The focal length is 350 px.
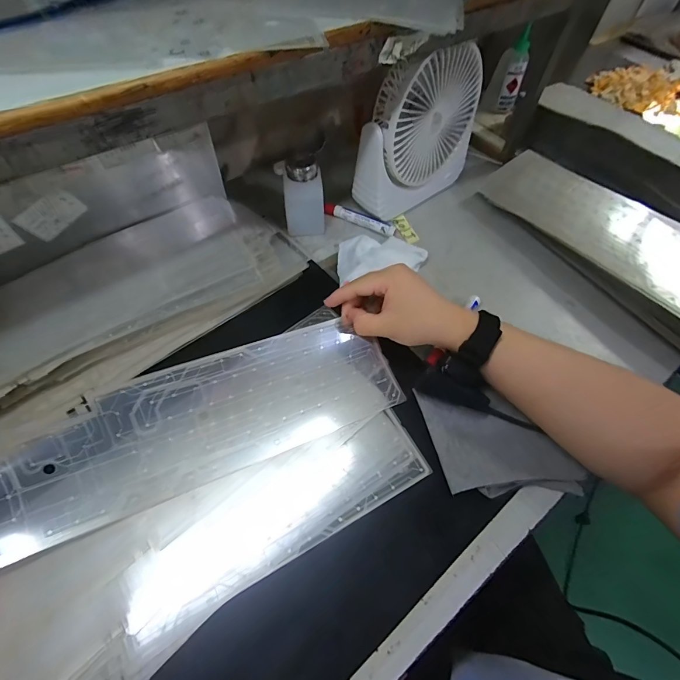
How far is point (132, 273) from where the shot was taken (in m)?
0.410

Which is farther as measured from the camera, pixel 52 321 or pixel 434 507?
pixel 52 321

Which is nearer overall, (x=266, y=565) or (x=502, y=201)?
(x=266, y=565)

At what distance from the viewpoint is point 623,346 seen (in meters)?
0.436

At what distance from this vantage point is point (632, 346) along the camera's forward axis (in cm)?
43.3

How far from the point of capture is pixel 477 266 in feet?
1.671

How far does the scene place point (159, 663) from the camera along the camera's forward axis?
26.2 centimetres

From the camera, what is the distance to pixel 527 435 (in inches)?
14.08

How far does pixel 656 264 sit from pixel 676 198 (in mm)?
103

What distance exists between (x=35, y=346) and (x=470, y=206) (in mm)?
588

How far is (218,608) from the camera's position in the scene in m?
0.278

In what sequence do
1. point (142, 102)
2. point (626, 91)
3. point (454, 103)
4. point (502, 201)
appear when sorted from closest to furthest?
point (142, 102)
point (454, 103)
point (502, 201)
point (626, 91)

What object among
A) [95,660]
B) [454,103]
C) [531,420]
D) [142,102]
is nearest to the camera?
[142,102]

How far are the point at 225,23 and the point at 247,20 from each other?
0.019m

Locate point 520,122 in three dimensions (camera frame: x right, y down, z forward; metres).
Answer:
(0.318, -0.384, 0.623)

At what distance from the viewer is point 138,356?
38.5cm

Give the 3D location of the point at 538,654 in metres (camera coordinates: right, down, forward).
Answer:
(0.266, 0.422, 0.474)

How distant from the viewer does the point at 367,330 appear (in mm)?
364

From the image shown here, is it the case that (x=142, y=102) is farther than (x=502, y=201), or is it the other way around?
(x=502, y=201)

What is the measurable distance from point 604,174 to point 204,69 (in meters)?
0.639

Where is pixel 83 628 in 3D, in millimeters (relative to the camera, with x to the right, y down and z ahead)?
(-197, 221, 271)

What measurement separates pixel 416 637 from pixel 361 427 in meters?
0.168

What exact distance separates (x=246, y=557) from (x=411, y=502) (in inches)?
5.94
